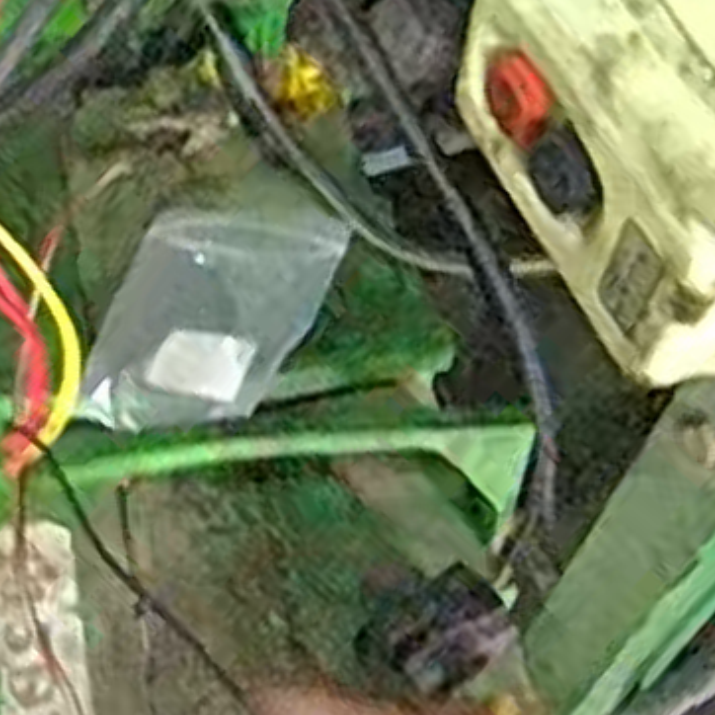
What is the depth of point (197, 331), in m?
0.432
